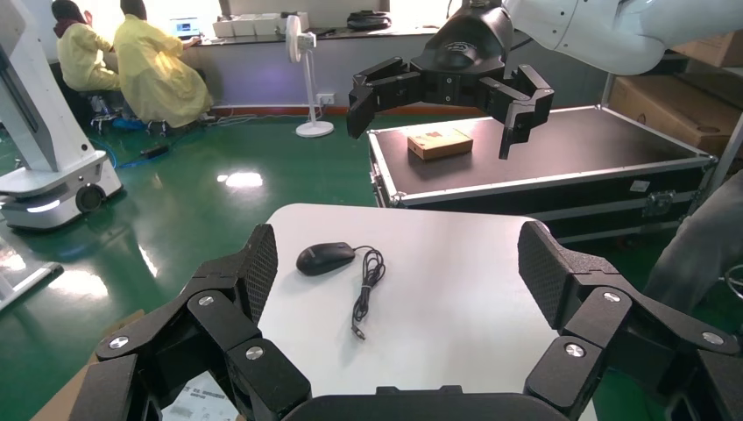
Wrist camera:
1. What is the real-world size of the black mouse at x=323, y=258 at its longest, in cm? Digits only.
10.4
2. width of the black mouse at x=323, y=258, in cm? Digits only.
5.2
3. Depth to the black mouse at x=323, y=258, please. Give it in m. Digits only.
0.687
